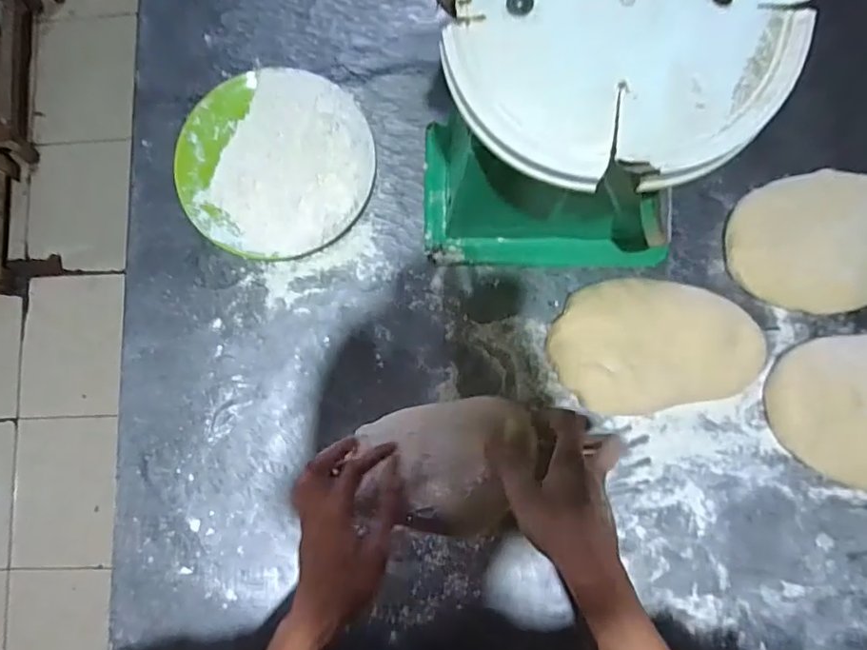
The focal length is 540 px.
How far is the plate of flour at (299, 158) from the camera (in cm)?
60.7
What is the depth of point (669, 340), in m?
0.555
